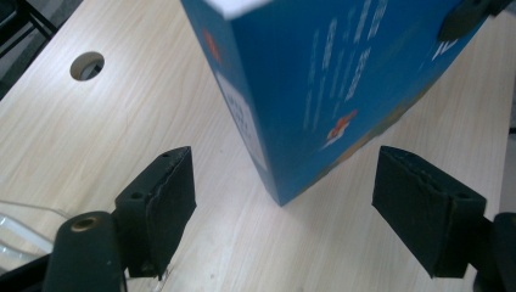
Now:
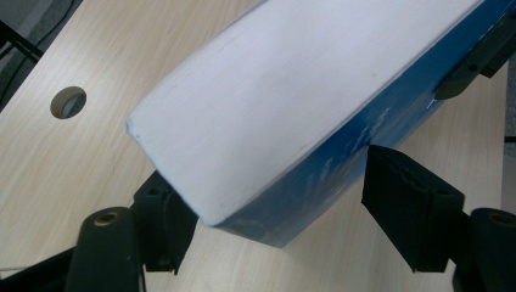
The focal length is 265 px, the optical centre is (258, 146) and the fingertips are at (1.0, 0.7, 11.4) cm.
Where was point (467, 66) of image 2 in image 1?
[471, 0]
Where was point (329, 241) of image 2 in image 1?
[329, 203]
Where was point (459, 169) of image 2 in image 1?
[463, 143]
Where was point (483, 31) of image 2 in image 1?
out of view
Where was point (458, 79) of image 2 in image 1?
[462, 15]
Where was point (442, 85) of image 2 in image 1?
[446, 23]
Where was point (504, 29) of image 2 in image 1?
out of view
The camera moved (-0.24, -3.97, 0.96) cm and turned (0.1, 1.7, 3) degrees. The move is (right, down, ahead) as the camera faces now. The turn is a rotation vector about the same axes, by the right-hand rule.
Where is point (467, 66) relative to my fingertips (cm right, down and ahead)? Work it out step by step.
In image 1: (471, 0)
Lens distortion: small
Without the rotation = (471, 0) rotated by (-0.1, -1.7, -3) degrees = (451, -7)
Parallax in y = -7 - 66 = -73 px
Pixels from centre = -7 - 146 = -153 px
Depth = (focal length * move down - pixels from centre * move ahead) / parallax = (265 * (-3.97) - (-153) * 0.96) / (-73) = (-1052.05 - (-146.88)) / (-73) = -905.17 / (-73) = 12.4 cm
Right of the camera = (x - centre x) * depth / focal length = (467 - 258) * 12.4 / 265 = 9.8 cm
Down from the camera = (y - centre y) * depth / focal length = (66 - 146) * 12.4 / 265 = -3.7 cm
From the fingertips = (right, down, depth) - fingertips = (9.8, -3.7, 12.4) - (1.0, 0.7, 11.4) = (8.8, -4.4, 1.0) cm
Between the fingers? no
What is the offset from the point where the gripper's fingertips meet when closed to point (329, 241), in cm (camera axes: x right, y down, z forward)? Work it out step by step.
In image 1: (329, 203)
Lens distortion: small
Without the rotation = (329, 203) rotated by (-0.1, -1.7, -3) degrees = (324, 199)
Parallax in y = 199 - 241 = -42 px
Pixels from centre = 199 - 146 = 53 px
Depth = (focal length * move down - pixels from centre * move ahead) / parallax = (265 * (-3.97) - 53 * 0.96) / (-42) = (-1052.05 - 50.88) / (-42) = -1102.93 / (-42) = 26.3 cm
Right of the camera = (x - centre x) * depth / focal length = (329 - 258) * 26.3 / 265 = 7.0 cm
Down from the camera = (y - centre y) * depth / focal length = (241 - 146) * 26.3 / 265 = 9.4 cm
From the fingertips = (right, down, depth) - fingertips = (7.0, 9.4, 26.3) - (1.0, 0.7, 11.4) = (6.0, 8.7, 14.9) cm
Between the fingers? no
